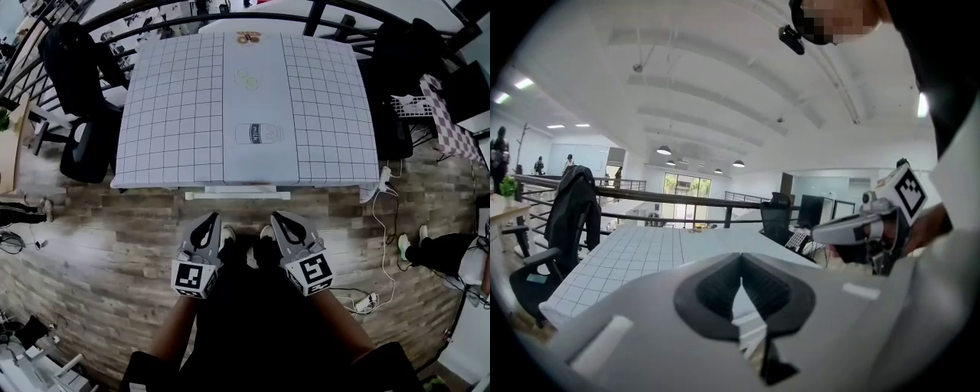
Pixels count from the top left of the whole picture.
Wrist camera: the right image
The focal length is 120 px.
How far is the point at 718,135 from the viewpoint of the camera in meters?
4.156

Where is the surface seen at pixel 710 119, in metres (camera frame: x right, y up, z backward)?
(-0.902, 2.488, -3.360)

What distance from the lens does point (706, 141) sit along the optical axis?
4449 millimetres

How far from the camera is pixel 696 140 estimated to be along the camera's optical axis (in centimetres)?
418.4

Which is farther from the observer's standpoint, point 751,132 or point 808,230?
point 751,132

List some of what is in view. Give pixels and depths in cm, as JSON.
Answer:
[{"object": "tabletop", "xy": [642, 252], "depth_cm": 44.4}]

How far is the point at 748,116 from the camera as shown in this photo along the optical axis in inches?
116.52

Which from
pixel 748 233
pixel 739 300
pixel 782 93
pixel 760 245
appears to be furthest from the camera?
pixel 782 93

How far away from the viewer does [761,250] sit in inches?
28.07

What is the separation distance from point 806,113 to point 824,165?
1.429m

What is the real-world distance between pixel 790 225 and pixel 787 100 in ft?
8.689

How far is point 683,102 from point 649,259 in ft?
12.235

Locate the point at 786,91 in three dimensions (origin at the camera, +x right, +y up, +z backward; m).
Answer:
(1.064, 2.270, -1.927)

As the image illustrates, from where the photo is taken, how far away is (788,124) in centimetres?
310.8

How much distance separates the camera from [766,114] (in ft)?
9.577

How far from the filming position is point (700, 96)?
228.4 centimetres

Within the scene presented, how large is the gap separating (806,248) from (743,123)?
3819 mm

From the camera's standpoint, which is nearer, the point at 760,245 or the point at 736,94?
the point at 760,245
